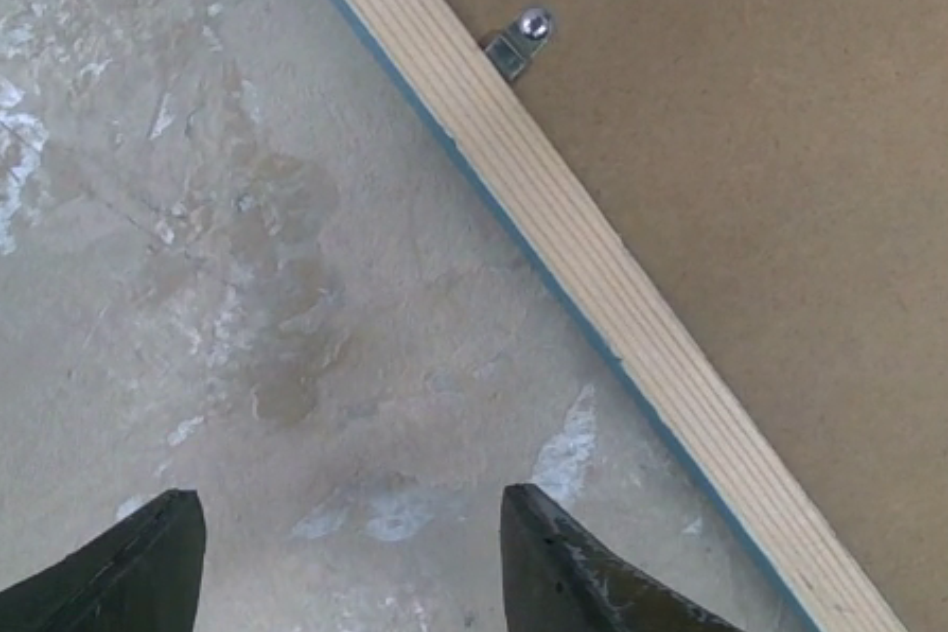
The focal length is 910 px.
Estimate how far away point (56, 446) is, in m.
0.199
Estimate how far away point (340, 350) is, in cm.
19.7
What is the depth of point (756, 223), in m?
0.191
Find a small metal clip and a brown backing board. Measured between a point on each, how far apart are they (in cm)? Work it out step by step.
Small metal clip: at (514, 45), depth ≈ 18.4 cm
Brown backing board: at (900, 94), depth ≈ 18.3 cm
Offset across the image ≈ 7.9 cm
Depth offset = 18.4 - 18.3 = 0.1 cm
Straight-line distance = √(offset across the image² + depth offset²) = √(7.9² + 0.1²) = 7.9 cm
